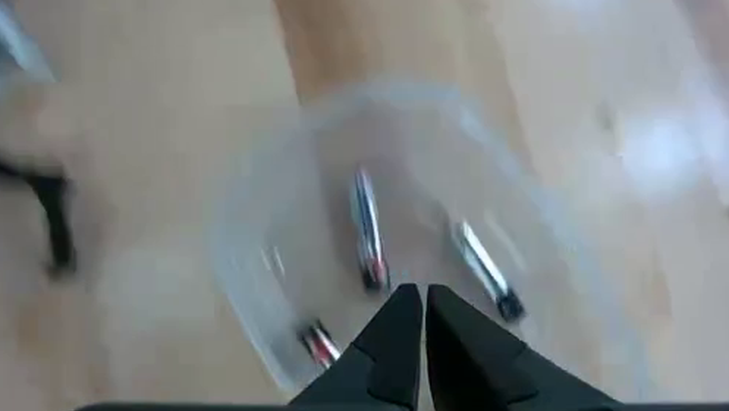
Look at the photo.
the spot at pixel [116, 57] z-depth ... 7.1 inches
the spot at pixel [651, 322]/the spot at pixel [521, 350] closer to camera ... The spot at pixel [521, 350]
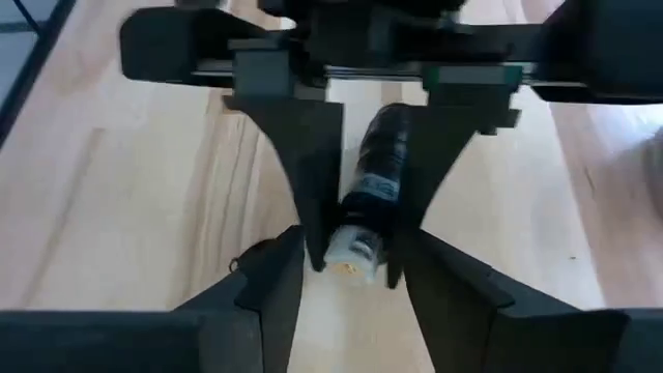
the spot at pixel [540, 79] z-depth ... 3.9 inches
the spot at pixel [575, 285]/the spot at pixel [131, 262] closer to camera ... The spot at pixel [575, 285]
